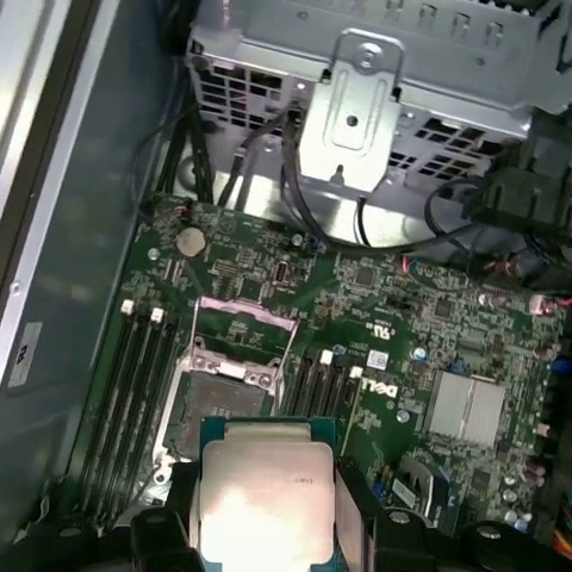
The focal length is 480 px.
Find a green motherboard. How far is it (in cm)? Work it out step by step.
Location: (241, 318)
Endpoints: (102, 348), (525, 459)
Span in the image = sqrt((525 - 102)^2 + (459 - 348)^2) = 437 px
True span ≈ 29.8 cm
Distance from the camera = focal length * true span / span in the image = 480 * 29.8 / 437 = 32.7 cm
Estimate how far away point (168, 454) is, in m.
0.318
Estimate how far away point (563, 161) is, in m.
0.256
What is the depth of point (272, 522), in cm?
14.8
